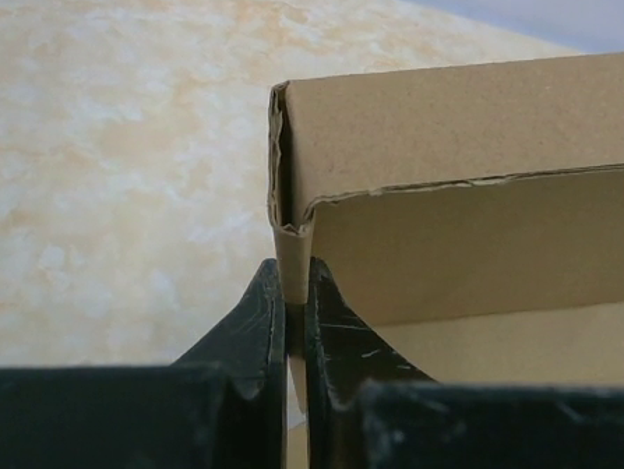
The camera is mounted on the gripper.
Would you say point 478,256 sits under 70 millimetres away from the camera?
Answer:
No
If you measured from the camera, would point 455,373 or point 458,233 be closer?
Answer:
point 458,233
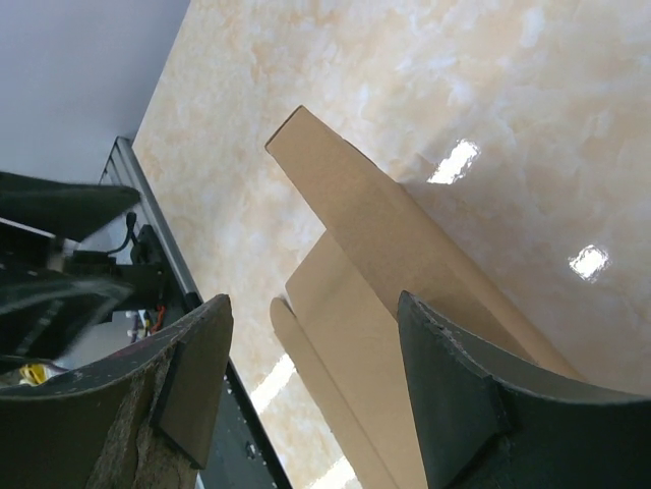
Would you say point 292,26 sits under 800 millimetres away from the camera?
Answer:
Yes
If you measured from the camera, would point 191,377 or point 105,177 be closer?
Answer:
point 191,377
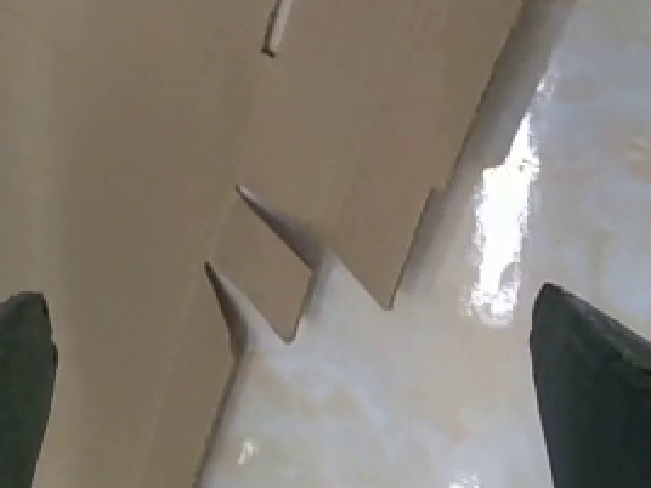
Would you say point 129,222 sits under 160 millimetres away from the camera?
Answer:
No
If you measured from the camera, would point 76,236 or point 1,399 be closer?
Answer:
point 1,399
